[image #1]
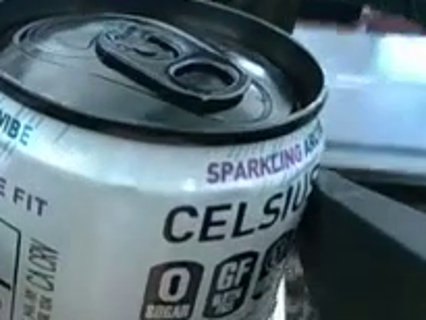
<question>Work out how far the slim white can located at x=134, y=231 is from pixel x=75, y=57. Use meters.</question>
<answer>Just about 0.028 m.</answer>
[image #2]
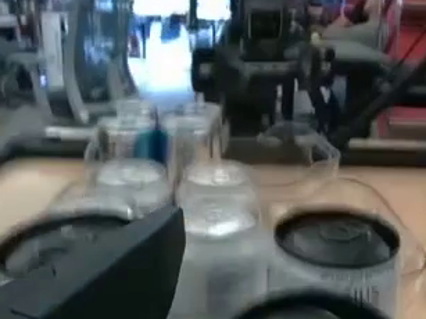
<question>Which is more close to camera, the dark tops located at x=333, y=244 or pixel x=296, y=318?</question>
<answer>Pixel x=296, y=318 is nearer.</answer>
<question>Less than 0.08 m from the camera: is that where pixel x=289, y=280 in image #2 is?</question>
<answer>No</answer>
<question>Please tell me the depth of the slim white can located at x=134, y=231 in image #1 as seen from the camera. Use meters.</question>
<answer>Roughly 0.082 m.</answer>
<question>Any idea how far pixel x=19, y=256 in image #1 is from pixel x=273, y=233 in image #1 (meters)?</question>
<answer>Roughly 0.033 m.</answer>
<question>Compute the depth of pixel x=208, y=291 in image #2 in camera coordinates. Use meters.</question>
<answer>Roughly 0.265 m.</answer>
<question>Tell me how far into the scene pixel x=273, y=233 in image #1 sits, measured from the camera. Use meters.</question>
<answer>Roughly 0.094 m.</answer>
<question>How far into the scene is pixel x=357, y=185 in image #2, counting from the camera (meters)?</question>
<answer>It's roughly 0.683 m from the lens.</answer>
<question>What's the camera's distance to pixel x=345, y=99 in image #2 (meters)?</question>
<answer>1.292 m, roughly.</answer>
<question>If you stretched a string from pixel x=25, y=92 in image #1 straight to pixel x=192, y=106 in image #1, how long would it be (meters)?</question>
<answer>~0.022 m</answer>
